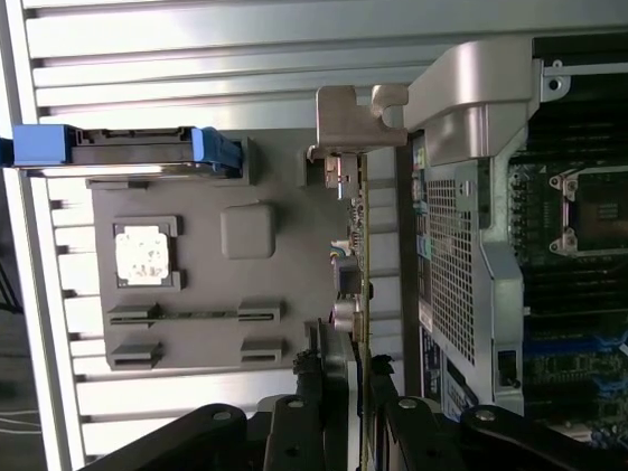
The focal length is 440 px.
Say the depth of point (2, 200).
approx. 121.0 cm
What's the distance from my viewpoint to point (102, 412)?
approx. 40.8 cm
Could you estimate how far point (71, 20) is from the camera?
approx. 37.2 cm
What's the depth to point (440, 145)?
approx. 29.9 cm
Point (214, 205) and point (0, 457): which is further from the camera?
point (0, 457)
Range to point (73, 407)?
approx. 40.6 cm
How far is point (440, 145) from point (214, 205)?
approx. 19.4 cm
